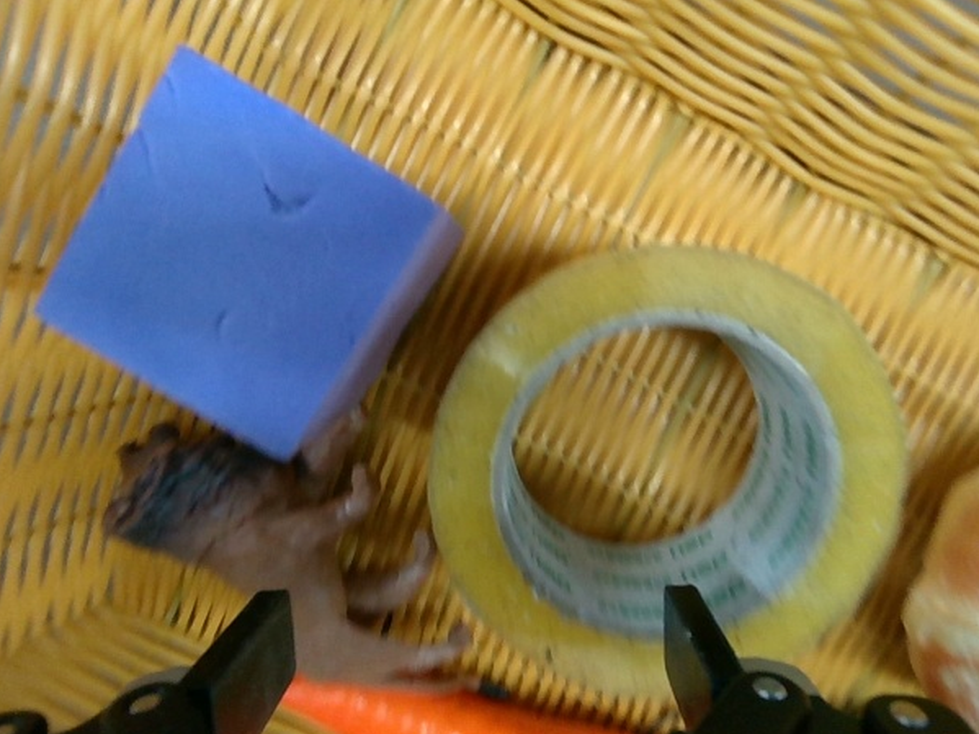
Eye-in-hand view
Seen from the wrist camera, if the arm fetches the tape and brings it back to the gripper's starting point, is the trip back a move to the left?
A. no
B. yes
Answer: B
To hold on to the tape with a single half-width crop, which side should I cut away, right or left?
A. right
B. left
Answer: B
